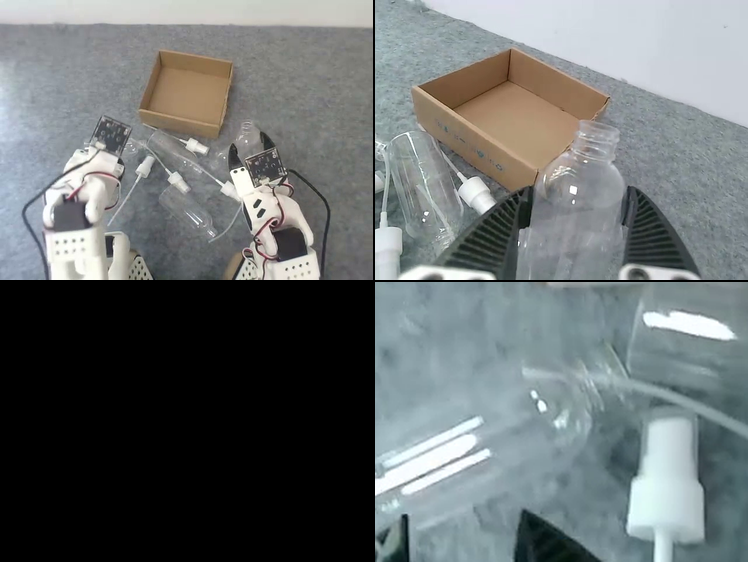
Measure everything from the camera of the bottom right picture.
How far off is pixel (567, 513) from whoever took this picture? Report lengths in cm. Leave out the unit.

23.2

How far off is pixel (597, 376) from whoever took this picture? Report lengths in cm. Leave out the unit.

24.6

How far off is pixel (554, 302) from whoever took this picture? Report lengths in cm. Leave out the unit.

26.1

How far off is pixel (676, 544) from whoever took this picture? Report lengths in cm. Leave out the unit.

22.1

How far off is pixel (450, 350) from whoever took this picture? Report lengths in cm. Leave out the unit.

26.5

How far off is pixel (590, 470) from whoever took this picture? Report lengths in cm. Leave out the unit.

23.5

